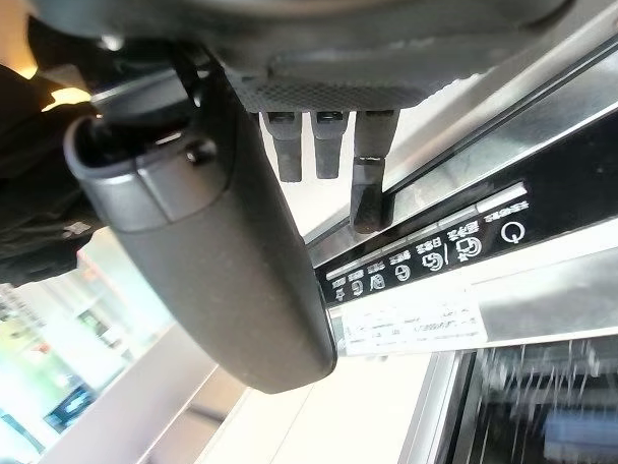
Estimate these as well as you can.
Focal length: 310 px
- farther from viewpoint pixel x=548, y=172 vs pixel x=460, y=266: pixel x=460, y=266
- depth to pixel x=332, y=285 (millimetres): 210
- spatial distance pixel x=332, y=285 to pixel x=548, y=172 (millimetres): 132
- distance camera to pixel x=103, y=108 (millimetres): 50
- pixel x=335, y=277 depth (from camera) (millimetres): 208
